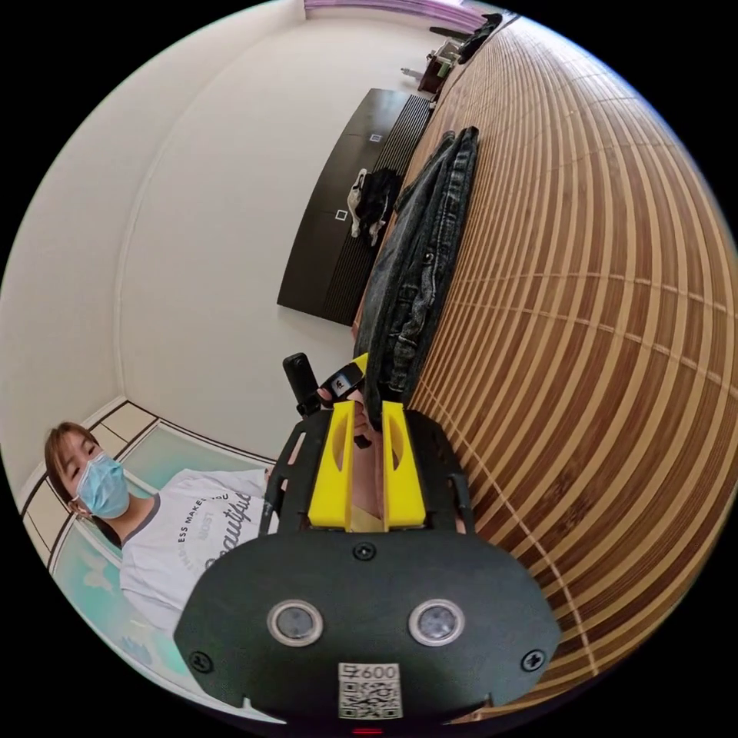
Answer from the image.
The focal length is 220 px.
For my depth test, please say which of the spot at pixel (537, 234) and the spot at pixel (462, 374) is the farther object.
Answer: spot at pixel (462, 374)
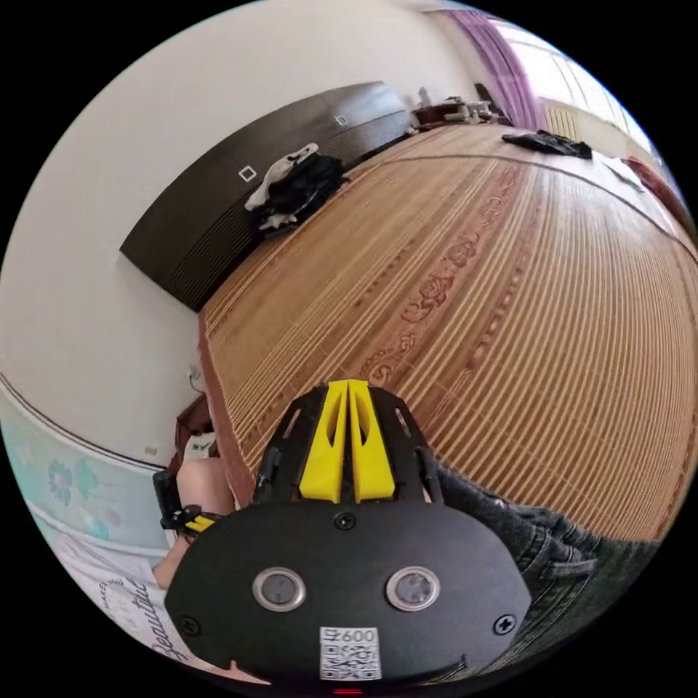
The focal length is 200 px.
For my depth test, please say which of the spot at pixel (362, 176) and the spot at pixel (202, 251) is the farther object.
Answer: spot at pixel (202, 251)
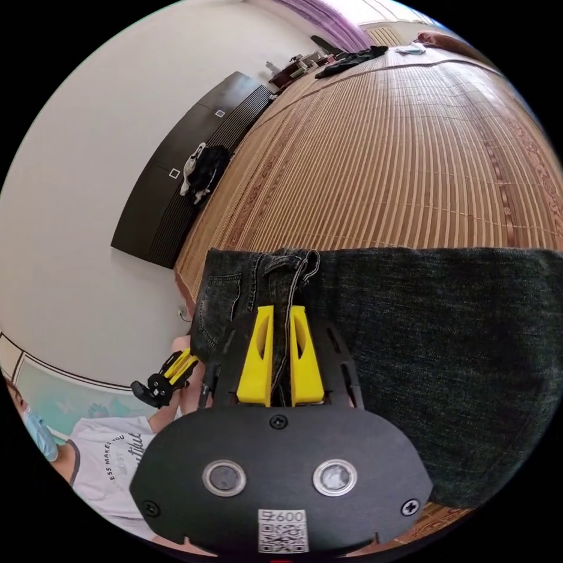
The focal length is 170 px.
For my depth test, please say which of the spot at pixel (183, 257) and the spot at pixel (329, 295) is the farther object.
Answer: spot at pixel (183, 257)
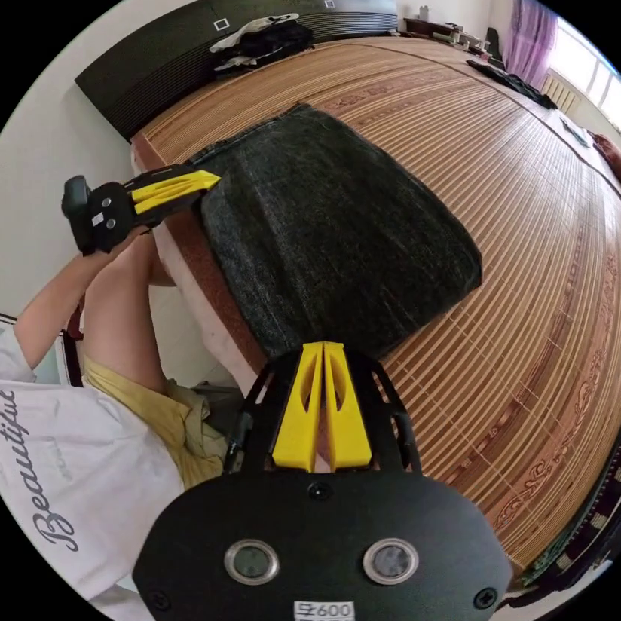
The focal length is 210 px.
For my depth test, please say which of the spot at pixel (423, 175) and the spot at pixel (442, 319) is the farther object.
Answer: spot at pixel (423, 175)
